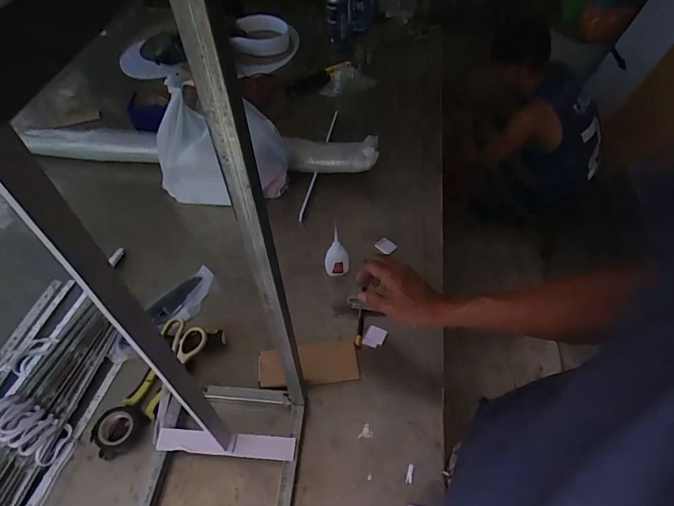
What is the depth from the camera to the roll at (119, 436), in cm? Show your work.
Edges: (98, 455), (142, 411)
Physical size parallel to the image plane ~ 9.1 cm
Size in the image = sqrt((142 - 98)**2 + (455 - 411)**2) = 62 px
Focal length ~ 410 px
Depth = focal length * physical size / size in the image = 410 * 9.1 / 62 = 60.2 cm
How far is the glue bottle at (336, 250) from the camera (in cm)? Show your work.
Edges: (335, 224), (335, 276)
Physical size parallel to the image plane ~ 9.4 cm
Size in the image = 276 - 224 = 52 px
Depth = focal length * physical size / size in the image = 410 * 9.4 / 52 = 74.1 cm
